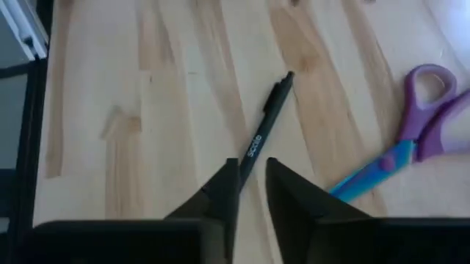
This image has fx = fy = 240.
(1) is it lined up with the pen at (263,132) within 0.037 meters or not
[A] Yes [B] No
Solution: A
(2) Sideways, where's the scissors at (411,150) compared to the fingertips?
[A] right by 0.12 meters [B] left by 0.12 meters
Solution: A
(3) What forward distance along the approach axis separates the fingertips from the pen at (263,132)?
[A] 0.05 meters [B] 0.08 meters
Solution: B
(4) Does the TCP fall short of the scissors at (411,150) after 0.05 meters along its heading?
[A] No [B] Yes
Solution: B
